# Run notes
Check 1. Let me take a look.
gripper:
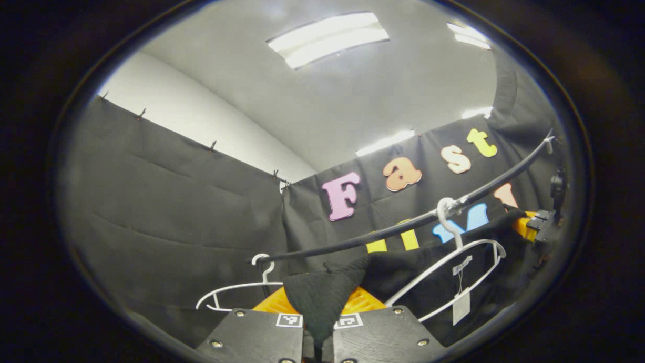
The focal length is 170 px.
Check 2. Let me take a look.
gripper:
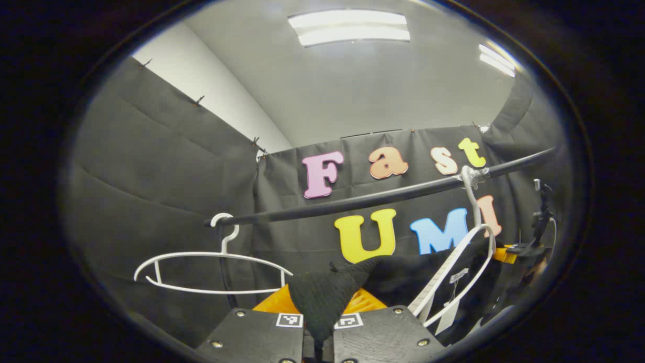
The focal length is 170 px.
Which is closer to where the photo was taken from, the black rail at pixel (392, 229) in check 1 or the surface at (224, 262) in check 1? The black rail at pixel (392, 229) in check 1, I think.
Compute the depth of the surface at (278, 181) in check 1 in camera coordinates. 149.3 cm from the camera.
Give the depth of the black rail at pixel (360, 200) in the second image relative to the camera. The black rail at pixel (360, 200) in the second image sits about 22.3 cm away.
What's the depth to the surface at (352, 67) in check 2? That's 154.5 cm.
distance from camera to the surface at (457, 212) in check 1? Estimated at 20.9 cm.
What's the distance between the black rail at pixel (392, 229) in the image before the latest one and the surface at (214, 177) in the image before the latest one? Close to 109.4 cm.
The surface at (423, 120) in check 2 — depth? About 205.6 cm from the camera.
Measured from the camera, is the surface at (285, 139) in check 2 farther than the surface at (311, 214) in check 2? yep
